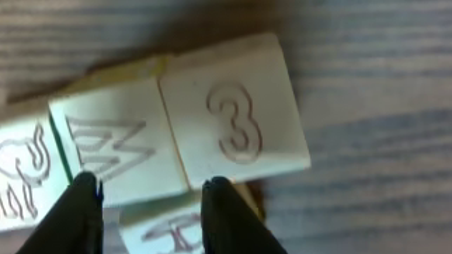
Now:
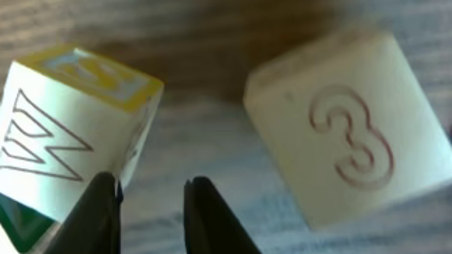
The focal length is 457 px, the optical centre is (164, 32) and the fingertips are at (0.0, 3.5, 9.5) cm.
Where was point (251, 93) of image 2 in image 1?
[169, 73]
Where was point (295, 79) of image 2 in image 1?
[202, 69]
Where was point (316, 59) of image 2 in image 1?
[225, 56]
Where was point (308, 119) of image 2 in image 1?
[205, 103]
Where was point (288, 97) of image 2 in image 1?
[194, 82]
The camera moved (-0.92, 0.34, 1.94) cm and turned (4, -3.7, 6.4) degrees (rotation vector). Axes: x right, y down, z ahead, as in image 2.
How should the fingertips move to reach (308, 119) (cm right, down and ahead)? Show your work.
Match in image 1: (205, 103)
Lens distortion: small
Corrected for the turn = (205, 103) rotated by (-4, 3.7, -6.4) degrees = (245, 130)
Shift in x = 245 - 308 = -63 px
Pixels from centre = 245 - 164 = 81 px
Depth = (focal length * move right - pixels from centre * move ahead) / shift = (457 * (-0.92) - 81 * 1.94) / (-63) = (-420.44 - 157.14) / (-63) = -577.58 / (-63) = 9.2 cm
Right of the camera = (x - centre x) * depth / focal length = (308 - 164) * 9.2 / 457 = 2.9 cm
Down from the camera = (y - centre y) * depth / focal length = (119 - 32) * 9.2 / 457 = 1.8 cm
From the fingertips = (right, down, depth) - fingertips = (2.9, 1.8, 9.2) - (0.0, 3.5, 9.5) = (2.9, -1.7, -0.3) cm
Would closing now pinch that exact spot? maybe
